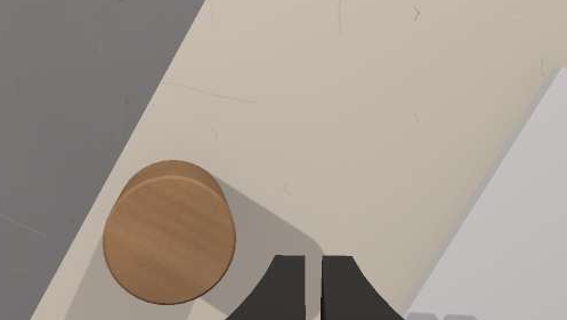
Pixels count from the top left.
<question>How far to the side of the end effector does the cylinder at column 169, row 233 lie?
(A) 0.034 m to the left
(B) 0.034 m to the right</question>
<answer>A</answer>
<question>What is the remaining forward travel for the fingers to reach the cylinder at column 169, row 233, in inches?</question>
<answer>0.5 in</answer>
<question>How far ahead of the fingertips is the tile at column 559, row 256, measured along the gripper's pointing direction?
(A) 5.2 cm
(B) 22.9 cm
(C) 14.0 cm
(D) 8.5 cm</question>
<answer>A</answer>
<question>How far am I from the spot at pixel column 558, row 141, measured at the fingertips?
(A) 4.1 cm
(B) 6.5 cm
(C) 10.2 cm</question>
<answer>C</answer>
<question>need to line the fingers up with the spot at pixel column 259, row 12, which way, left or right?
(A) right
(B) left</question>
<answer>B</answer>
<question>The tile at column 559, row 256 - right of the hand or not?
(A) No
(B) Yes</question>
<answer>B</answer>
